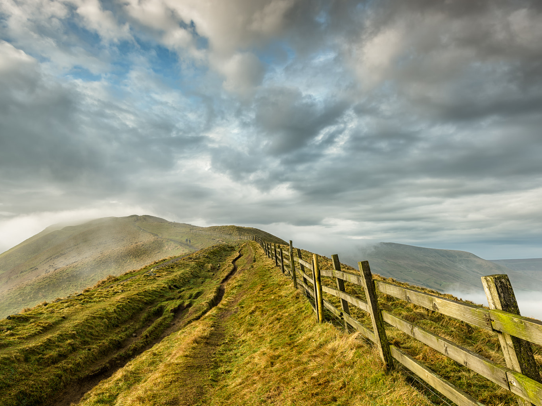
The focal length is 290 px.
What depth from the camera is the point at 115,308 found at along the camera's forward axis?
19.8 meters

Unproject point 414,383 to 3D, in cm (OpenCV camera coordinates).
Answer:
(285, 378, 646)

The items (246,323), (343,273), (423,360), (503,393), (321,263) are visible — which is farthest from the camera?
(321,263)

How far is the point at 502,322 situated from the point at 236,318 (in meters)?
13.8

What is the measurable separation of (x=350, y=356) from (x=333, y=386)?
918 mm

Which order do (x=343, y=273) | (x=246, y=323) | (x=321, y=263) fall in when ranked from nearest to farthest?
(x=343, y=273), (x=246, y=323), (x=321, y=263)

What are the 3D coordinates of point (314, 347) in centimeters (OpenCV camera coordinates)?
(123, 455, 919)

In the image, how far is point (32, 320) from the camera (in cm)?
1733

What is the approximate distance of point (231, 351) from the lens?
12.2 m

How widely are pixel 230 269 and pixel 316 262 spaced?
25.6m

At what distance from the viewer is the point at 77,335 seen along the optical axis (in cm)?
1538

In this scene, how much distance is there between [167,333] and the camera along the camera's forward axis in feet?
56.9

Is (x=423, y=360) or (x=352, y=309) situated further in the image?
(x=352, y=309)

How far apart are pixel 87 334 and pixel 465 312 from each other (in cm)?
1873

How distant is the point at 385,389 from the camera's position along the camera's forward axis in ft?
20.8

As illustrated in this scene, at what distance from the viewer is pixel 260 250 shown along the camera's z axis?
45468 mm

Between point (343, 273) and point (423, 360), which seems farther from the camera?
point (343, 273)

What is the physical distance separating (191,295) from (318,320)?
57.1ft

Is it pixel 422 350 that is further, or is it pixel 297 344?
pixel 297 344

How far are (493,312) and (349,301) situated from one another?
15.0 ft

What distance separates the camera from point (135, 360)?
13620 mm

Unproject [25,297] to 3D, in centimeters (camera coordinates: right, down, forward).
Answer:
(-5864, 2350, 6238)

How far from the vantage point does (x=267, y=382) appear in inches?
330
